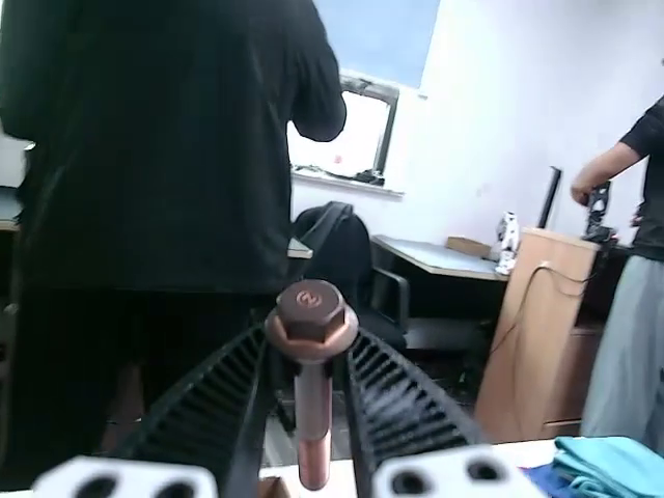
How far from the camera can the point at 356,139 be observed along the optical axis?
2.212 metres

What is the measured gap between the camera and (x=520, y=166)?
2538mm

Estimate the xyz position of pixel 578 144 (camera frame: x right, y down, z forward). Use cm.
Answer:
(136.8, -57.6, 261.9)

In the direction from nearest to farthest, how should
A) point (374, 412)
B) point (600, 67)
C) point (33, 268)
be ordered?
1. point (374, 412)
2. point (33, 268)
3. point (600, 67)

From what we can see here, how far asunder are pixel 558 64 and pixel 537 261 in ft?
4.037

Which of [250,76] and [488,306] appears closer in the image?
[250,76]

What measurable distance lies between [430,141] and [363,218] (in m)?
0.504

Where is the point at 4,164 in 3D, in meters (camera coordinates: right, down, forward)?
(-1.205, -0.308, 1.724)

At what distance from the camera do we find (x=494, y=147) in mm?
2455

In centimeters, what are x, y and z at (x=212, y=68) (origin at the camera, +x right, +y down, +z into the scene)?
(-16.3, -24.2, 63.6)

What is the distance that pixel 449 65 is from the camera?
224.8cm

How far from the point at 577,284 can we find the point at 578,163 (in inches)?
48.82

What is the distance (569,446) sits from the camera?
1.861 feet

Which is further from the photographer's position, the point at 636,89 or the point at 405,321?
the point at 636,89

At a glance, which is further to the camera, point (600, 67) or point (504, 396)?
point (600, 67)

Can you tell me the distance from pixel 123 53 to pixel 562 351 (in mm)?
1702

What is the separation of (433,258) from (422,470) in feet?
6.598

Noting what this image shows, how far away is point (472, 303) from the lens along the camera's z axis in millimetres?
2603

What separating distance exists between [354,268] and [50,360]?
4.797 feet

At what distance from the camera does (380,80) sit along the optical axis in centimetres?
212.6

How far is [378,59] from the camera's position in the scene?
2.100 m

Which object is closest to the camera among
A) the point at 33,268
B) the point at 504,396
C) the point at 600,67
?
the point at 33,268

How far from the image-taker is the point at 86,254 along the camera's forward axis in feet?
2.122
